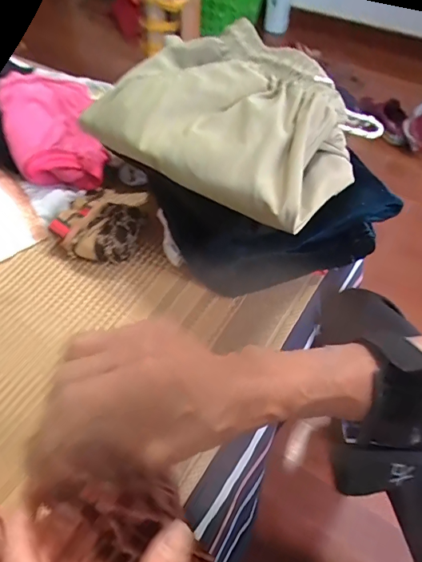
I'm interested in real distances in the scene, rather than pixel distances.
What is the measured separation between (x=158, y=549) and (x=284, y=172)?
271mm

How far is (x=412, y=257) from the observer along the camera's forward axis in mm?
1232

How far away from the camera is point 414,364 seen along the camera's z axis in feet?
0.81

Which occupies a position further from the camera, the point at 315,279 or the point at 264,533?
the point at 264,533

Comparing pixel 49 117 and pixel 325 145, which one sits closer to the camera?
pixel 325 145

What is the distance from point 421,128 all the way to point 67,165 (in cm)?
123.2

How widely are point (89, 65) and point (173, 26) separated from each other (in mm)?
1178

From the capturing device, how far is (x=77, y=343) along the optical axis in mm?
248

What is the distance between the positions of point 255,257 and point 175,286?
0.308 feet

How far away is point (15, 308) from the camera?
1.566 feet

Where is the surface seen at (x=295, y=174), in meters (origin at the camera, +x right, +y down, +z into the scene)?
(0.067, -0.085, 0.356)

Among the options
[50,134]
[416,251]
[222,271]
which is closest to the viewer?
[222,271]

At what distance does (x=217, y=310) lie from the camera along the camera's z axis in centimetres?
46.7

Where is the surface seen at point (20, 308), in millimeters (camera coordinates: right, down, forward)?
(-204, 30, 476)

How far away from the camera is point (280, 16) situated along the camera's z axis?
173.6 centimetres

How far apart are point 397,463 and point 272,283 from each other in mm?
233

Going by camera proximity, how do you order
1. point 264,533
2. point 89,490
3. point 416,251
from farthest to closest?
point 416,251
point 264,533
point 89,490

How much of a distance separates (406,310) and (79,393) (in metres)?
1.19

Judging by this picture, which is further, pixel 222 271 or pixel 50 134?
pixel 50 134

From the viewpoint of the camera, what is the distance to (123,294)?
19.02 inches

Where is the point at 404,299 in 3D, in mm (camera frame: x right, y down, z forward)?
(533, 52, 1224)

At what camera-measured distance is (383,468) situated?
0.27 metres

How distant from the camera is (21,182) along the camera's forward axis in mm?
533
